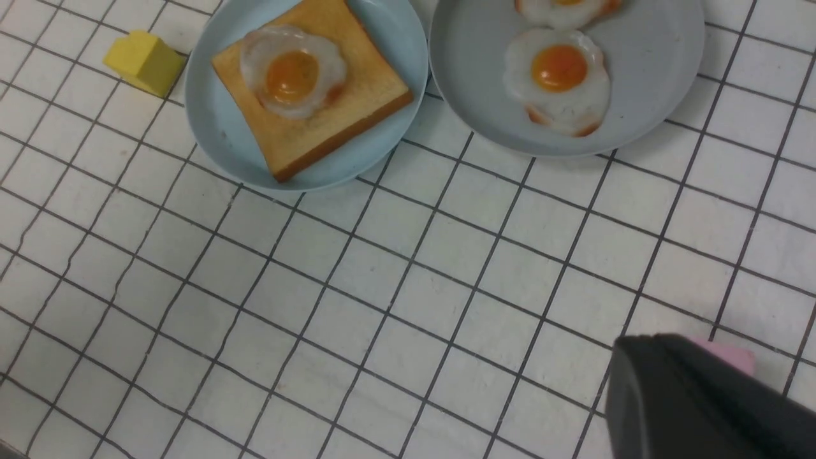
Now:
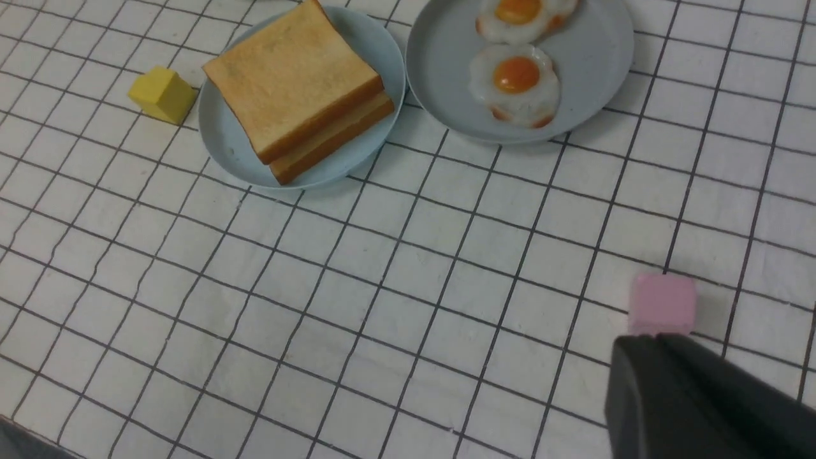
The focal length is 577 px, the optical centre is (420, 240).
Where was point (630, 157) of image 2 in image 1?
[686, 182]
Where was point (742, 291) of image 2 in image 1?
[801, 360]
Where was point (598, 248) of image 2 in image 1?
[640, 293]
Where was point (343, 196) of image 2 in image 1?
[350, 200]
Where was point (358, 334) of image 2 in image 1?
[360, 368]
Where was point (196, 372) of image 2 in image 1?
[178, 393]
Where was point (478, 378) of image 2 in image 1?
[491, 434]
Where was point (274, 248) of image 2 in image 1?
[269, 257]
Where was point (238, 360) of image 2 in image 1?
[224, 384]
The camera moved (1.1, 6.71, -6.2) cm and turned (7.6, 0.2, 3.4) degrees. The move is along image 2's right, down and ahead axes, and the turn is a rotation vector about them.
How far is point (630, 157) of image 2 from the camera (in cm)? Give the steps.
Same point in image 1: (686, 182)
Lens distortion: small
With the camera's turn undone = (686, 182) rotated by (-7.6, -0.2, -3.4) degrees = (680, 243)
Shift in y = 243 - 157 = 86 px
Pixels from centre = 243 - 240 = 3 px
Depth = (focal length · move down - pixels from centre · move ahead) / shift = (577 · 6.71 - 3 · (-6.2)) / 86 = (3871.67 - (-18.6)) / 86 = 3890.27 / 86 = 45.2 cm
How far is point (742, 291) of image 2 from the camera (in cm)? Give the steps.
Same point in image 1: (801, 360)
Lens distortion: small
With the camera's turn undone = (801, 360) rotated by (-7.6, -0.2, -3.4) degrees = (820, 418)
Shift in y = 418 - 291 = 127 px
Pixels from centre = 418 - 240 = 178 px
Depth = (focal length · move down - pixels from centre · move ahead) / shift = (577 · 6.71 - 178 · (-6.2)) / 127 = (3871.67 - (-1103.6)) / 127 = 4975.27 / 127 = 39.2 cm
